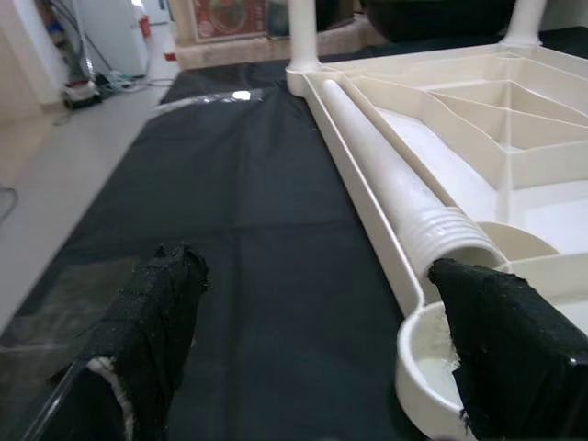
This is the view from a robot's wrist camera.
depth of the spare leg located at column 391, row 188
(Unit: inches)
roughly 10 in
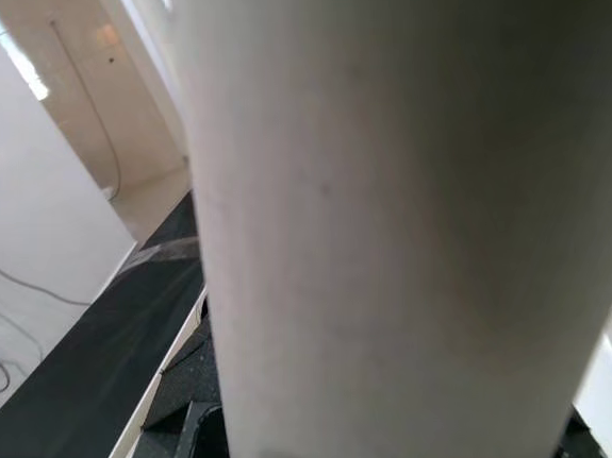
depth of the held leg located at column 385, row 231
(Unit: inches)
roughly 2 in
